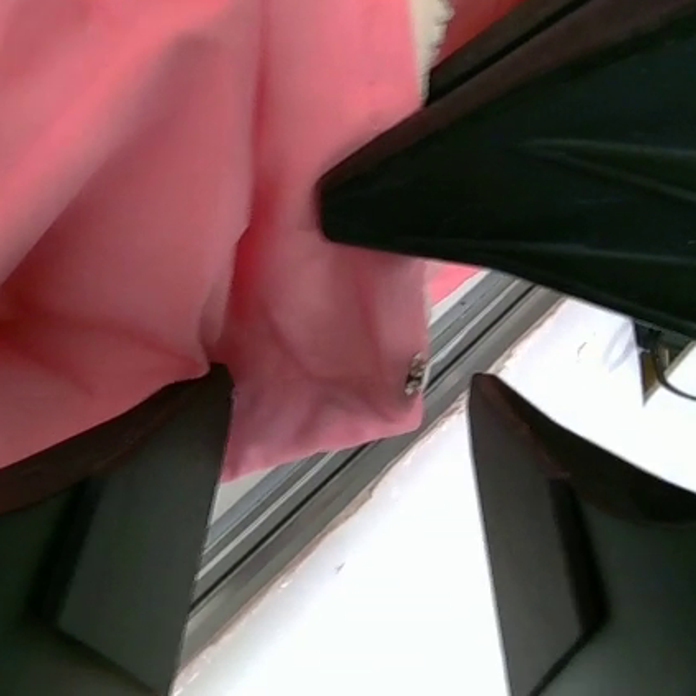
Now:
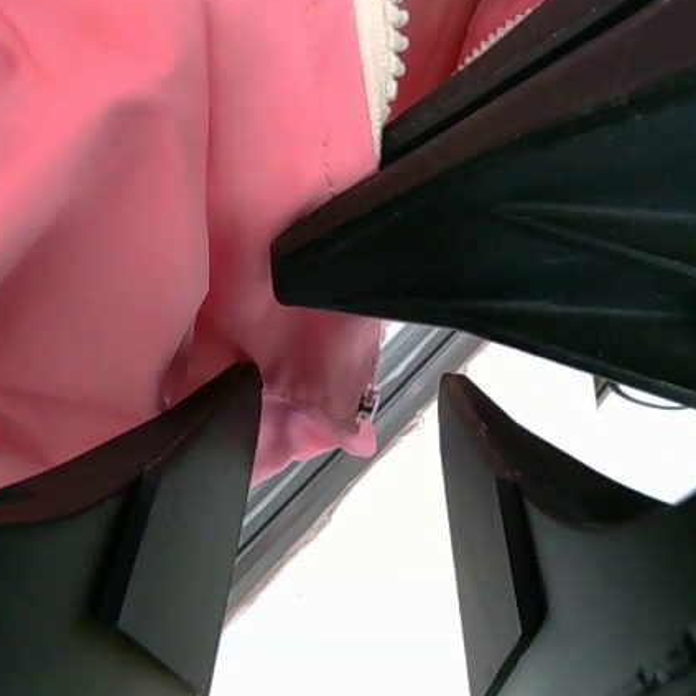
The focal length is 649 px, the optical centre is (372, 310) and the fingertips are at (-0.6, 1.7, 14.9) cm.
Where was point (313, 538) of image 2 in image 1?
[348, 518]
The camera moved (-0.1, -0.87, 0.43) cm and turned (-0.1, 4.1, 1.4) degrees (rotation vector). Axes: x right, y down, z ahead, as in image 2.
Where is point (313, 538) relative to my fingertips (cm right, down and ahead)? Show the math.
In image 1: (348, 518)
Lens distortion: small, but the point shifts too little to triangulate reliably
Depth: about 28.8 cm
Right of the camera = (x - centre x) * depth / focal length = (313 - 372) * 28.8 / 649 = -2.6 cm
Down from the camera = (y - centre y) * depth / focal length = (538 - 310) * 28.8 / 649 = 10.1 cm
From the fingertips = (right, down, depth) - fingertips = (-2.6, 10.1, 28.8) - (-0.6, 1.7, 14.9) = (-2.0, 8.4, 13.9) cm
Between the fingers? no
